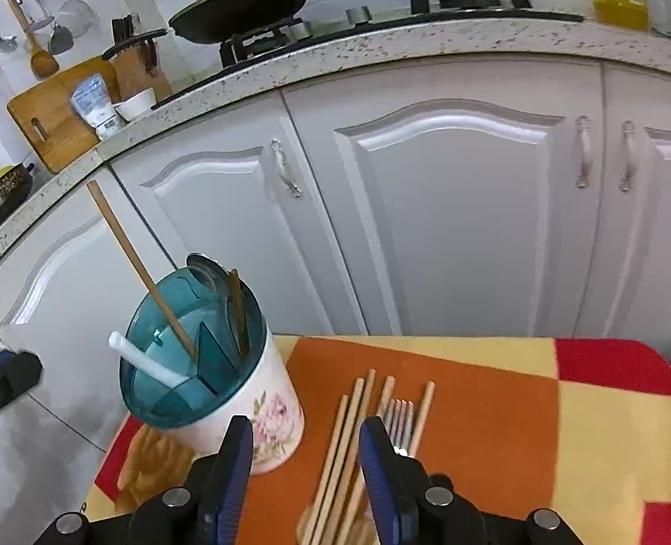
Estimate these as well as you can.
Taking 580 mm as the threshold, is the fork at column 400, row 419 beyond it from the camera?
No
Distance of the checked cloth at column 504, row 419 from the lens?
Approximately 25.2 cm
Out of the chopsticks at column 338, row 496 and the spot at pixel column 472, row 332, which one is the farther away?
The spot at pixel column 472, row 332
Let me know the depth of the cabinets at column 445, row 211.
Approximately 54.9 cm
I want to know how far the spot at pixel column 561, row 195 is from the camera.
Approximately 45.3 cm
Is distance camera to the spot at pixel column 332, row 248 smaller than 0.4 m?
No
